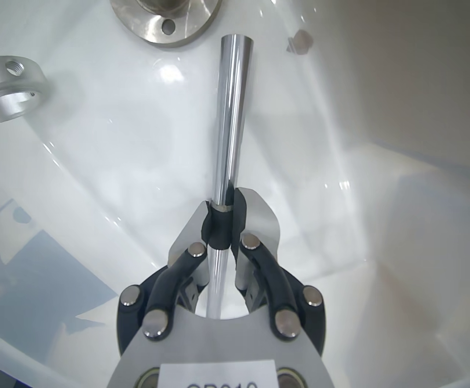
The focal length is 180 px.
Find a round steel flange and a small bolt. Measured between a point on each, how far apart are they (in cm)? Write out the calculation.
Round steel flange: pixel (167, 17), depth ≈ 7.9 cm
Small bolt: pixel (299, 41), depth ≈ 8.6 cm
Difference in the image plane ≈ 6.7 cm
Depth difference = 8.6 − 7.9 = 0.7 cm
Total distance = √(difference in the image plane² + depth difference²) = √(6.7² + 0.7²) = 6.7 cm
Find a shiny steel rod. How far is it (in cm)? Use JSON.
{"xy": [230, 120], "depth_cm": 9.5}
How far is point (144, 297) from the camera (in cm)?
6.9
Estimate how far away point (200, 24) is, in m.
0.080
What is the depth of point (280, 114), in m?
0.103
